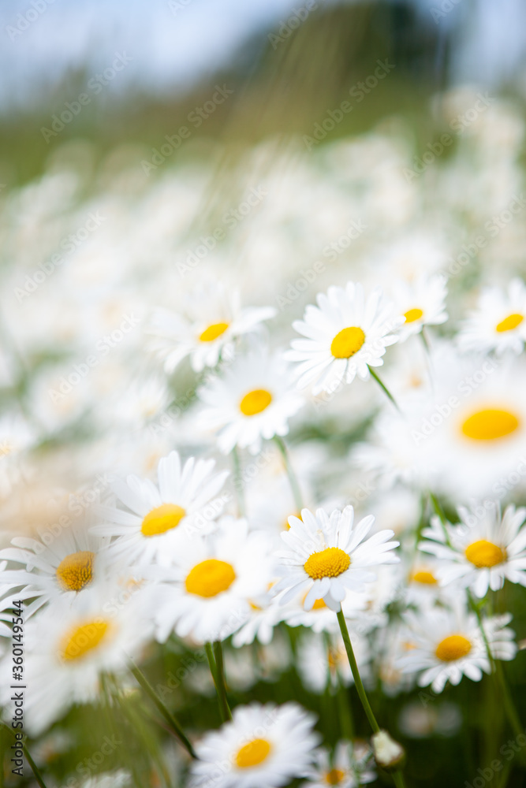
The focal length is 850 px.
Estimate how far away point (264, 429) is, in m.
0.29
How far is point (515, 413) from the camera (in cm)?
25.6
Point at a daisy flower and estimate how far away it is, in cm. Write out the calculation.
Pixel: (159, 510)
Opposite edges: (109, 551), (214, 464)
Apparent size = √((214 - 109)² + (551 - 464)²) = 136 px
Physical size ≈ 4.2 cm
Distance from the camera = focal length · physical size / apparent size = 850 · 4.2 / 136 = 26.2 cm
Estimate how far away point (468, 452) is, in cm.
24.5
